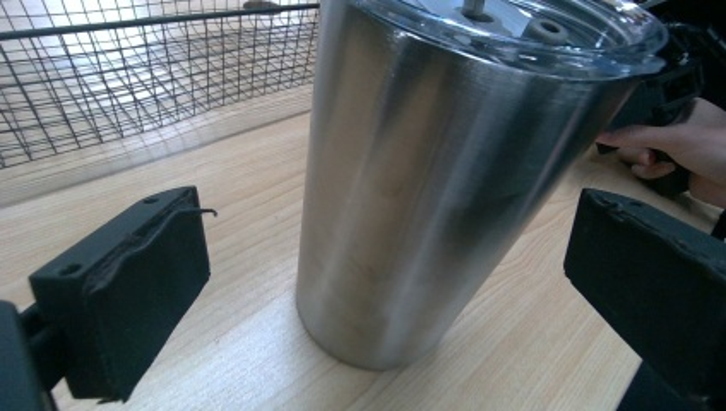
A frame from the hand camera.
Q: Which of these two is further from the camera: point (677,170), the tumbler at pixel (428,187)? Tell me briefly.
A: Probably point (677,170).
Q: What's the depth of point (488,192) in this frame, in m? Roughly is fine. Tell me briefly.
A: Somewhere near 0.10 m.
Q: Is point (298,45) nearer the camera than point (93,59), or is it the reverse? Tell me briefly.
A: Point (93,59) is nearer.
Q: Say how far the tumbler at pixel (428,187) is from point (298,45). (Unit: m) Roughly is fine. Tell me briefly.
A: 0.36 m or so.
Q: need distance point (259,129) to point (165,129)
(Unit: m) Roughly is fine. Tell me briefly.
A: That's roughly 0.07 m.
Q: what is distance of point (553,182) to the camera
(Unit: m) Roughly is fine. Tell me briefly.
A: Close to 0.11 m.
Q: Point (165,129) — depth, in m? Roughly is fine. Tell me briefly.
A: About 0.28 m from the camera.
